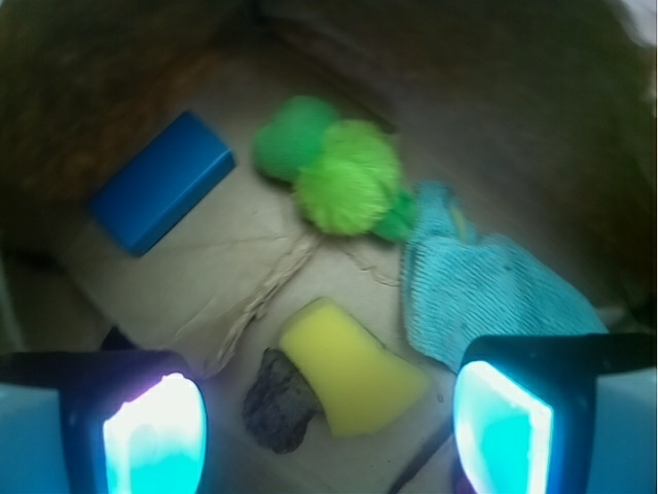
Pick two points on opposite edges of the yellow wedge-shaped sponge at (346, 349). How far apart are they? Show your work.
Real size ≈ 5.8 cm
Endpoints: (317, 301), (390, 422)
Size in the image = sqrt((390 - 317)^2 + (422 - 301)^2) = 141 px
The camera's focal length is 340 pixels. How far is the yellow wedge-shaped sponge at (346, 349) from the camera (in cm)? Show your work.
Distance from the camera = focal length * real size / size in the image = 340 * 5.8 / 141 = 14.0 cm
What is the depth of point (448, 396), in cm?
16.1
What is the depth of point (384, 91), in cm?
17.1
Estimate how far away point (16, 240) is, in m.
0.141
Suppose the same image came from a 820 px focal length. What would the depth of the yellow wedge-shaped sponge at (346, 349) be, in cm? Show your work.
Distance from the camera = focal length * real size / size in the image = 820 * 5.8 / 141 = 33.7 cm
